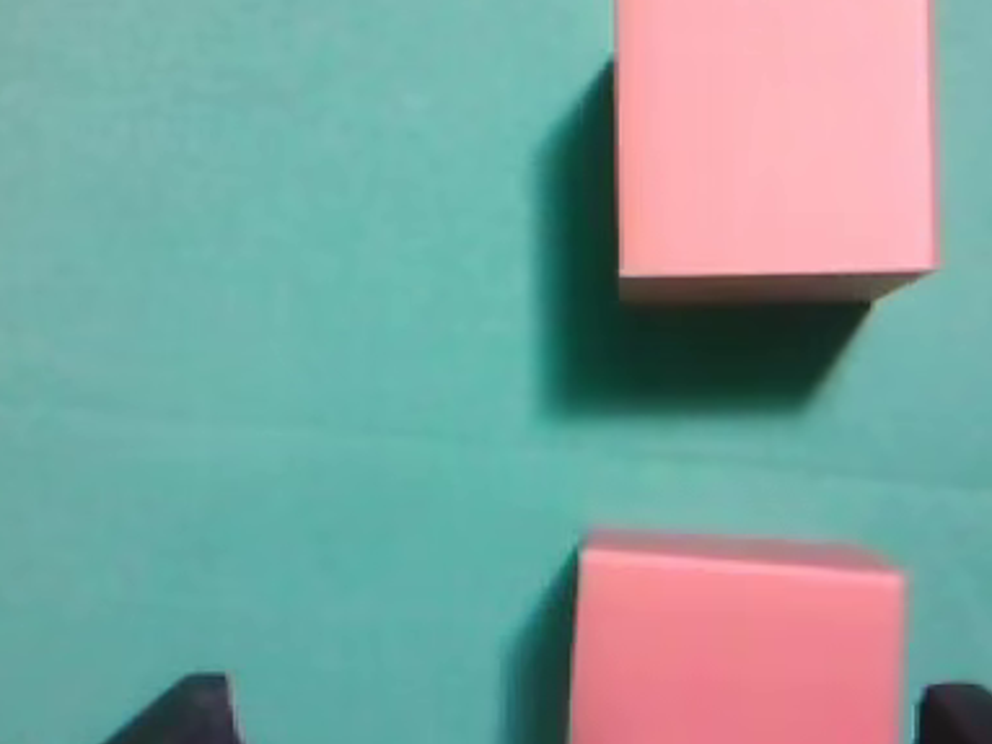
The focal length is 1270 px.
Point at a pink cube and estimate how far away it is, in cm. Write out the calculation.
Position in the image: (736, 662)
Endpoints: (573, 702), (898, 727)
Apparent size = √((898 − 573)² + (727 − 702)²) = 326 px
Real size ≈ 3.0 cm
Distance from the camera = focal length × real size / apparent size = 1270 × 3.0 / 326 = 11.7 cm
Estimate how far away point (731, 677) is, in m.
0.118
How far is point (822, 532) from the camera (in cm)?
14.8
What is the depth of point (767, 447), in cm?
14.9
